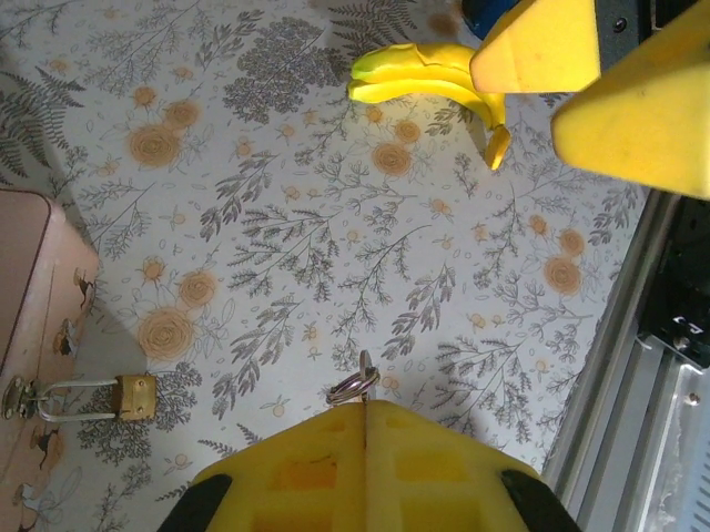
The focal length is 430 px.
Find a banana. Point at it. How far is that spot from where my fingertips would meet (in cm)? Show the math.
Where the fingertips would meet: pixel (367, 424), depth ≈ 9.4 cm
Banana: pixel (395, 71), depth ≈ 41.2 cm
Ahead = object depth − fingertip depth = 41.2 − 9.4 = 31.8 cm
Right of the fingertips ≈ 3.3 cm
Down from the fingertips ≈ -22.2 cm
Distance = √(ahead² + right² + down²) = √(31.8² + 3.3² + (-22.2)²) = 38.9 cm
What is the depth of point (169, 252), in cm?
35.2
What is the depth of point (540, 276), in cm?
41.4
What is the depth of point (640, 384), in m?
0.39
